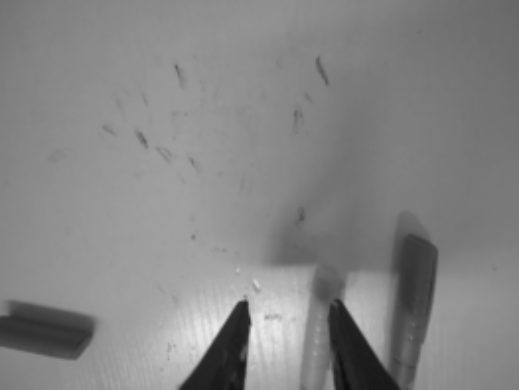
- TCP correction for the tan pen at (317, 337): 1.6 cm right, 3.2 cm down.
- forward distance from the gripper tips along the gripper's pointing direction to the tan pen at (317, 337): 0.9 cm.
